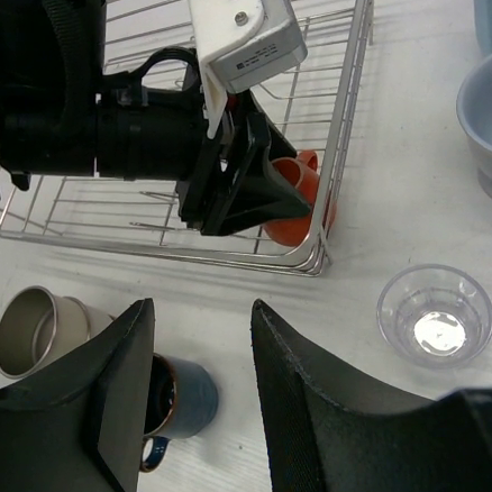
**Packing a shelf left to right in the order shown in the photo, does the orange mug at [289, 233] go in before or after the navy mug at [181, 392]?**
after

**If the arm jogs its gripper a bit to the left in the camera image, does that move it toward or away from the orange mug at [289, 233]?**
away from

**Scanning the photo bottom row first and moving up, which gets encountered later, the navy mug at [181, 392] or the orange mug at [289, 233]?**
the orange mug

